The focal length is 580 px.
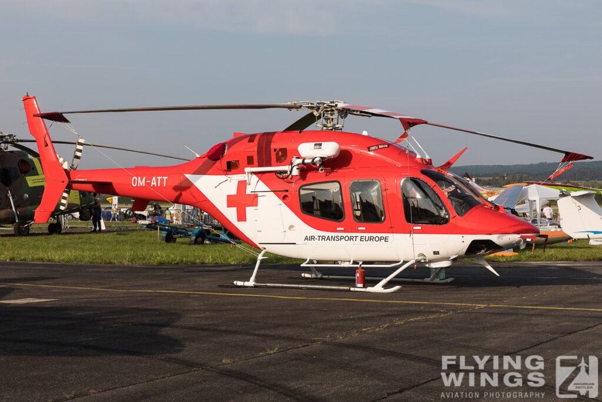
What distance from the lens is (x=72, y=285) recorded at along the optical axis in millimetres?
14992

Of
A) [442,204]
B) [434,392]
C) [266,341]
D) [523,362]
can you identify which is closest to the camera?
[434,392]

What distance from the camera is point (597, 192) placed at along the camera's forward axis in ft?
66.3

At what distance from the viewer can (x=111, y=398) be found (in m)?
5.65

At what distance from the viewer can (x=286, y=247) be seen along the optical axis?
14320mm

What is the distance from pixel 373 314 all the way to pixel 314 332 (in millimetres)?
1781

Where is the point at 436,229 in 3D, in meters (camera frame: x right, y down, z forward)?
(2.94, 0.61, 12.59)

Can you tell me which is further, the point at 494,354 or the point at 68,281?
the point at 68,281

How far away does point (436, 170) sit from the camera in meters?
12.9

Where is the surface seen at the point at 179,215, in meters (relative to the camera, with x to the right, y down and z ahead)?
(-12.75, 1.54, 60.94)

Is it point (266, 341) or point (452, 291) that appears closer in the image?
point (266, 341)

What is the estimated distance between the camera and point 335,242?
1361cm

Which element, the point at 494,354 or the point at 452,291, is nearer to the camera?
the point at 494,354

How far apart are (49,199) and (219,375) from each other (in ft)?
44.5

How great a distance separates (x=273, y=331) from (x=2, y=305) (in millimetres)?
6350

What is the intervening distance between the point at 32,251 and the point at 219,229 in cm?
1059

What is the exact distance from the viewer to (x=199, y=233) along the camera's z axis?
32062 mm

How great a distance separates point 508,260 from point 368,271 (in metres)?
6.80

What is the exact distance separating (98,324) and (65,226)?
45.6m

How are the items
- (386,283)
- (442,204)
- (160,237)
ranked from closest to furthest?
(442,204) → (386,283) → (160,237)

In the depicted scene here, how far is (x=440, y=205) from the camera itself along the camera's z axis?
1256 cm

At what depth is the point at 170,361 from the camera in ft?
23.3

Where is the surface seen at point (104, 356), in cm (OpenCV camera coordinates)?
(-249, 197, 734)
